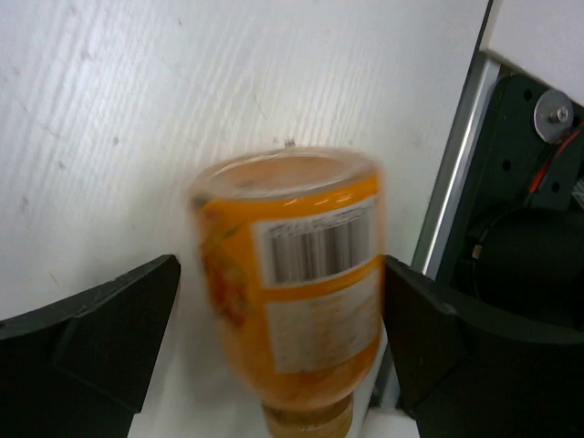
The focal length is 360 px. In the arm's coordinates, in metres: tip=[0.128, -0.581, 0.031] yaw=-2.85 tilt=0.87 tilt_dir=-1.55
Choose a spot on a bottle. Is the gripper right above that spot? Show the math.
Bottle: at (286, 219)
Going straight down, the gripper lands at: (280, 262)
Gap right in the image ≈ -0.013 m
Gap up in the image ≈ 0.020 m
Image right, in the arm's axes = (cos(yaw), sin(yaw)) = (cos(-2.85), sin(-2.85)) = (-0.958, -0.287)
Image up, in the arm's axes = (-sin(yaw), cos(yaw)) = (0.287, -0.958)
Move = gap right × image right + gap up × image up = -0.013 × (-0.958, -0.287) + 0.020 × (0.287, -0.958) = (0.018, -0.015) m
Target = tip + move = (0.128, -0.581) + (0.018, -0.015) = (0.146, -0.596) m
Distance to move = √(0.018² + (-0.015)²) = 0.023 m
Lined up (within 0.02 m)? 0.023 ≥ 0.02, so no
